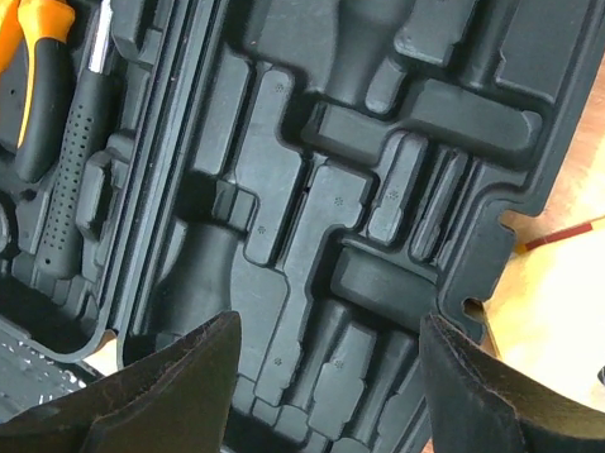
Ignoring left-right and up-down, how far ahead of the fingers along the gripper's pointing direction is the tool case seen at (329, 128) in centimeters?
About 9.7 cm.

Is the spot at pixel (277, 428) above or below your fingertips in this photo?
Below.

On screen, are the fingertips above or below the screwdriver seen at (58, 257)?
Below.

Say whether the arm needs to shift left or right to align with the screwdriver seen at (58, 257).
Left.

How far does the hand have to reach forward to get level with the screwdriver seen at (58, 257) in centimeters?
About 8.0 cm.

